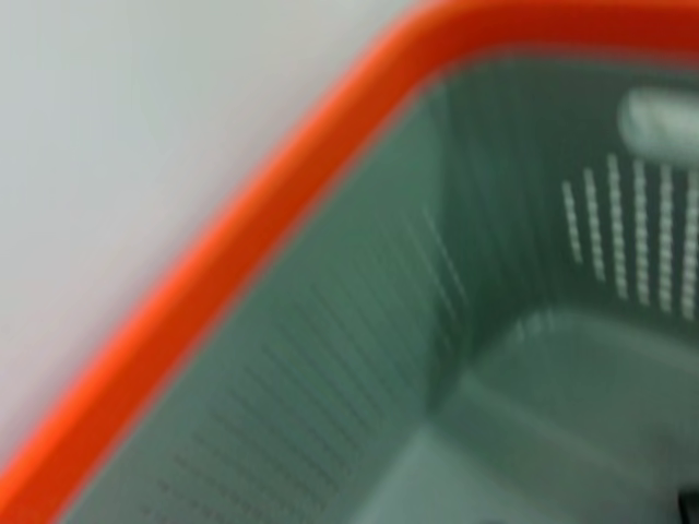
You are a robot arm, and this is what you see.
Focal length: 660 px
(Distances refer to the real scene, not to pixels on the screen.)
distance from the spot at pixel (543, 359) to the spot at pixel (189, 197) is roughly 20.9 cm
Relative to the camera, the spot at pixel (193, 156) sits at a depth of 22.4 cm.
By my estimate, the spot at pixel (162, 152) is 21.5 cm from the camera.
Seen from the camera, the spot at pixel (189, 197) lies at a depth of 22.9 cm.
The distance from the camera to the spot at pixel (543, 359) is 34.7 cm.
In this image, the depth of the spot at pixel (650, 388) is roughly 32.0 cm.
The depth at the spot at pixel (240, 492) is 27.3 cm.
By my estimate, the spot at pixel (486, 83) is 25.7 cm from the camera.
